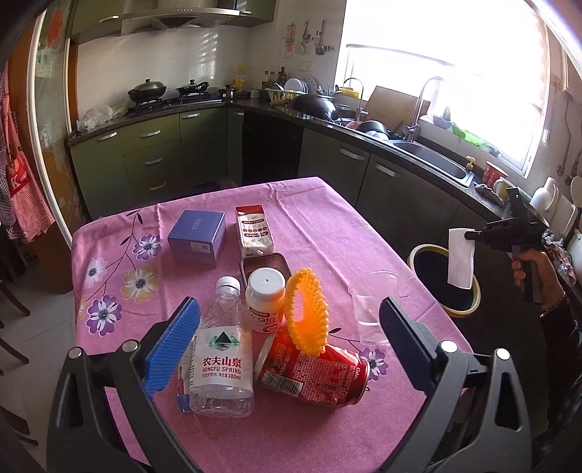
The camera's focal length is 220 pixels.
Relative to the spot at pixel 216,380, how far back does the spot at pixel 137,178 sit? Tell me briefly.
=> 120.5 centimetres behind.
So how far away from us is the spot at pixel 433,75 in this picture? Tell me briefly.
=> Somewhere near 86.9 centimetres.
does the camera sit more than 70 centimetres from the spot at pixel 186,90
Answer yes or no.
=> yes
